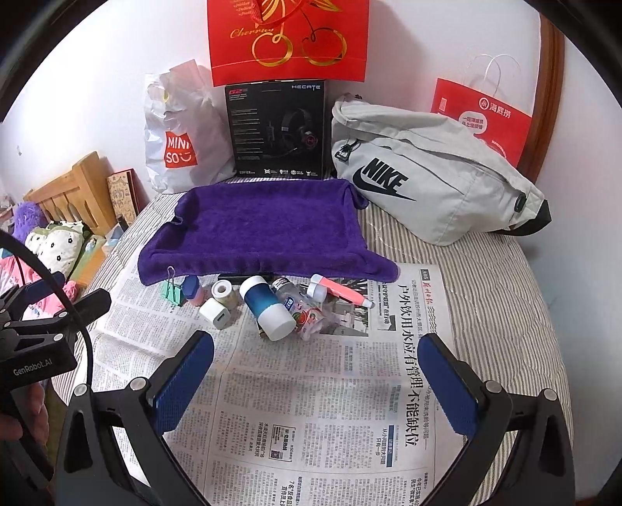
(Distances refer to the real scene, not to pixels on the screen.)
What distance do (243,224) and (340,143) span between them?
267mm

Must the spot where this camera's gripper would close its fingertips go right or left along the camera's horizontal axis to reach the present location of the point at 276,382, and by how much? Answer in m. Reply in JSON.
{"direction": "left", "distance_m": 0.044}

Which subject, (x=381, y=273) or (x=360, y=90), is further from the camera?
(x=360, y=90)

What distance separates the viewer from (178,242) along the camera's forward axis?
14.94 inches

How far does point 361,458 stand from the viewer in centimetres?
18.2

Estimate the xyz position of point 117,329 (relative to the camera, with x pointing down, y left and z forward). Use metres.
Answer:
(0.100, 0.307, 0.264)

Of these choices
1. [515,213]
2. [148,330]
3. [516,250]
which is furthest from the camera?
[516,250]

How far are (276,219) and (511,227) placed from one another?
0.512 m

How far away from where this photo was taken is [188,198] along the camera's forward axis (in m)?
0.431

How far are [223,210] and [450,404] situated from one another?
0.475m

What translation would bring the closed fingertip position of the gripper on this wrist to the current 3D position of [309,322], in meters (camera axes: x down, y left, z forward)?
(0.027, 0.009, 0.131)

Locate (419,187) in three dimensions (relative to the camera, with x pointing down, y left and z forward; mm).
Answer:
(-124, -166, 346)

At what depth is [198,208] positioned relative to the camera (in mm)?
445

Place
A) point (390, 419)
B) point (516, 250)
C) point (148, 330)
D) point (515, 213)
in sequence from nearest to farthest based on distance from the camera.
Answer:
point (390, 419) < point (148, 330) < point (515, 213) < point (516, 250)

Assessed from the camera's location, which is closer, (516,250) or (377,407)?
(377,407)

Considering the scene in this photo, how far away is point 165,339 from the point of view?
0.262 m

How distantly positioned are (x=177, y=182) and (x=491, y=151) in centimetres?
64.0

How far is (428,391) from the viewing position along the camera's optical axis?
0.223 meters

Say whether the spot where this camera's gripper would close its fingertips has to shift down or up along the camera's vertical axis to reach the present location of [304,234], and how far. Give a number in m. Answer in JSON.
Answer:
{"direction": "up", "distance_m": 0.088}

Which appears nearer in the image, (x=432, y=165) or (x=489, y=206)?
(x=489, y=206)

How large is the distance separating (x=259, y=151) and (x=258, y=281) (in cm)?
35.2

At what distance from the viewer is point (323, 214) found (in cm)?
43.3

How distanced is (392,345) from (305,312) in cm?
11.4

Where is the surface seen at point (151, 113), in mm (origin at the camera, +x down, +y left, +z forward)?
(-303, 331, 321)

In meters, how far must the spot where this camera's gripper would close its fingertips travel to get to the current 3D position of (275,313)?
0.133

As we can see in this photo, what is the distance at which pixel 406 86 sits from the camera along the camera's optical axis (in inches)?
15.91

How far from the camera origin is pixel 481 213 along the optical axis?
0.300m
